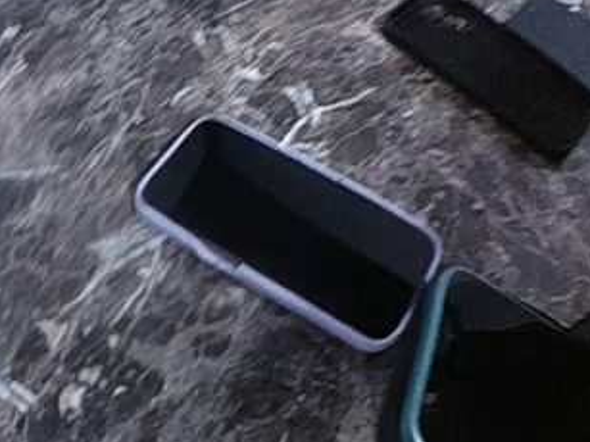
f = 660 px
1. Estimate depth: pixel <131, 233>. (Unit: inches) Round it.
I'd estimate 13 in.
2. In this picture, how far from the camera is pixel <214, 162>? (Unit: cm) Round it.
Looks like 35 cm.
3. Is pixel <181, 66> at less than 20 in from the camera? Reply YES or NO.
YES
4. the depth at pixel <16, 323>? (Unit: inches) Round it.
Looks like 12 in.
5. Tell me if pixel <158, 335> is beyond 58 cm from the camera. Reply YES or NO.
NO
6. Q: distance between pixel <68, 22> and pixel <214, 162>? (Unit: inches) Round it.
Around 6 in, point to point.
